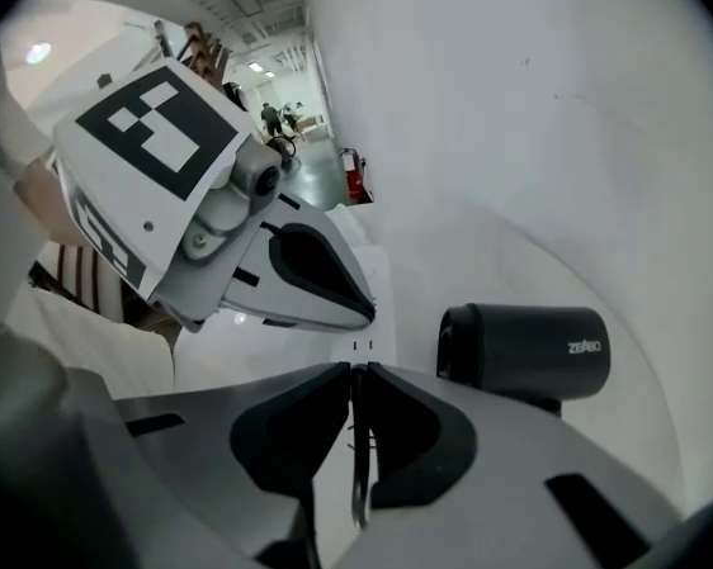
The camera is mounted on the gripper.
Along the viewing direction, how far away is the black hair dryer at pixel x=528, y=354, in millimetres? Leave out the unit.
85
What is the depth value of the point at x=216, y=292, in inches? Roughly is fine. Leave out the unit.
3
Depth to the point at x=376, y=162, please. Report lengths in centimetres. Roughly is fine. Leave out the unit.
105
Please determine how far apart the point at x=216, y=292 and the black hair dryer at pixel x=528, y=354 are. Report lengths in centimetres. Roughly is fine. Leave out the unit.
17
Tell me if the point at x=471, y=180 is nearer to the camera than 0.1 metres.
No
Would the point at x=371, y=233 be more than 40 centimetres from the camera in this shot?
No
